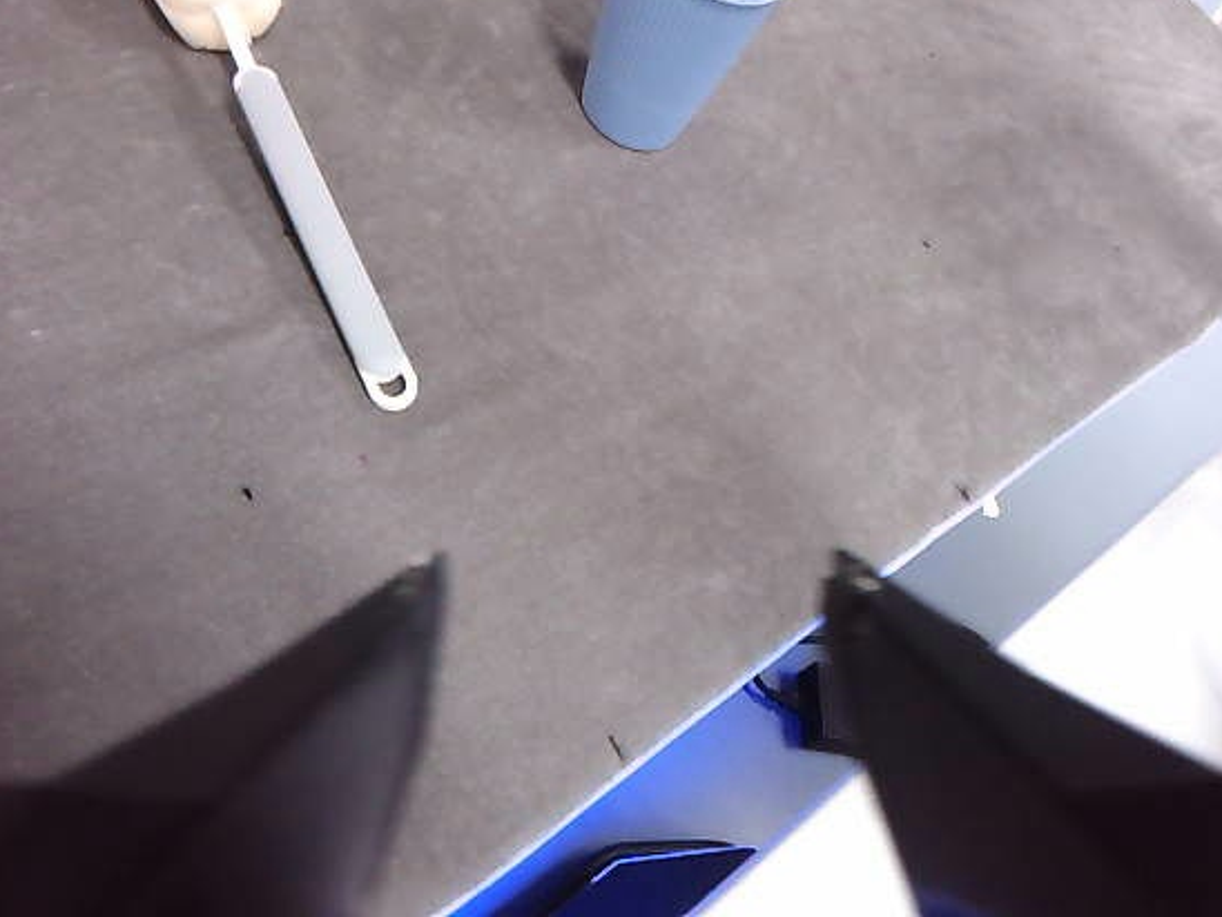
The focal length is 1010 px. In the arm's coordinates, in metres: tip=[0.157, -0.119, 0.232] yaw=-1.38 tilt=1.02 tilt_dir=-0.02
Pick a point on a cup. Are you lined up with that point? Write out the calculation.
Cup: at (687, 34)
Spot straight below the gripper: (393, 892)
Offset right in the image ≈ 0.074 m
Offset up in the image ≈ 0.344 m
Image right, in the arm's axes = (cos(yaw), sin(yaw)) = (cos(-1.38), sin(-1.38)) = (0.190, -0.982)
Image up, in the arm's axes = (-sin(yaw), cos(yaw)) = (0.982, 0.190)
Move = offset right × image right + offset up × image up = 0.074 × (0.190, -0.982) + 0.344 × (0.982, 0.190) = (0.352, -0.007) m
Target = tip + move = (0.157, -0.119) + (0.352, -0.007) = (0.509, -0.126) m
Distance to move = √(0.352² + (-0.007)²) = 0.352 m
Lined up (within 0.02 m)? 0.352 ≥ 0.02, so no
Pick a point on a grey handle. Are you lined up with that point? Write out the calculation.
Grey handle: at (389, 380)
Spot straight below the gripper: (393, 892)
Offset right in the image ≈ -0.028 m
Offset up in the image ≈ 0.178 m
Image right, in the arm's axes = (cos(yaw), sin(yaw)) = (cos(-1.38), sin(-1.38)) = (0.190, -0.982)
Image up, in the arm's axes = (-sin(yaw), cos(yaw)) = (0.982, 0.190)
Move = offset right × image right + offset up × image up = -0.028 × (0.190, -0.982) + 0.178 × (0.982, 0.190) = (0.169, 0.061) m
Target = tip + move = (0.157, -0.119) + (0.169, 0.061) = (0.326, -0.058) m
Distance to move = √(0.169² + 0.061²) = 0.180 m
Lined up (within 0.02 m)? 0.180 ≥ 0.02, so no
